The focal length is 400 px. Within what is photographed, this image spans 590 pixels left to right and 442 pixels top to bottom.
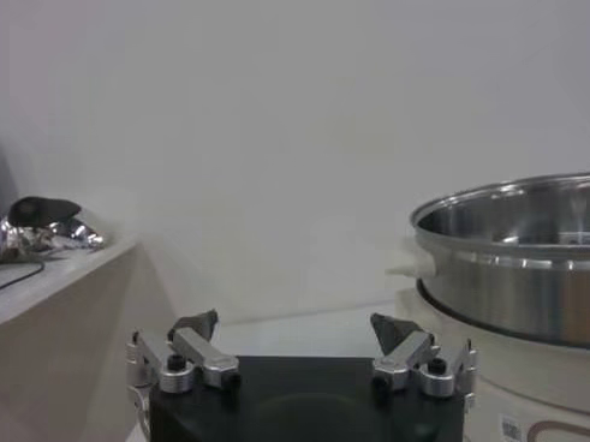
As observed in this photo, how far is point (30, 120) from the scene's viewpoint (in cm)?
72.7

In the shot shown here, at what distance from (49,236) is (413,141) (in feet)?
2.112

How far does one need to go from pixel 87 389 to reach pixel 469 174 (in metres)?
0.891

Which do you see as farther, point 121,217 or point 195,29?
point 121,217

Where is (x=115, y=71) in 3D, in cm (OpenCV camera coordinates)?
(-32.2, -26.8, 69.5)

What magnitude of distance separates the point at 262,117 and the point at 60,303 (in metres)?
0.567

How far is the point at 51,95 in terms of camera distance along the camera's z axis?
71.4 cm

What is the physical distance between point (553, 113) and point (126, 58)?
72.7 centimetres

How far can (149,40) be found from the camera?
0.679 metres

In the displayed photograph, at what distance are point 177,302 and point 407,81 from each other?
1.929ft

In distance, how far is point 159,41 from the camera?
0.678 metres

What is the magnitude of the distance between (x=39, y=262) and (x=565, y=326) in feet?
2.372

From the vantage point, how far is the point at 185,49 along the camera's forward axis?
67.7 cm

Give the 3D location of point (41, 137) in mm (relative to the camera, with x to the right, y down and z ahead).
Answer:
(-485, -159, 733)

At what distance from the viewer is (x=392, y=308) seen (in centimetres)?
70.5

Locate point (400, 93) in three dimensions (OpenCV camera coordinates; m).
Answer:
(0.175, -0.212, 0.662)

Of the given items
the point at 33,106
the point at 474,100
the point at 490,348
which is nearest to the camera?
the point at 490,348

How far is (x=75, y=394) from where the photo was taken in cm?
84.9

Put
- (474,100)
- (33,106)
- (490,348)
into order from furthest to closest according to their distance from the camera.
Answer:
1. (33,106)
2. (474,100)
3. (490,348)

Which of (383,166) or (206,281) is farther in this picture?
(206,281)

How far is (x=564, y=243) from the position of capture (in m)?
0.473

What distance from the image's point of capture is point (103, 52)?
27.16 inches
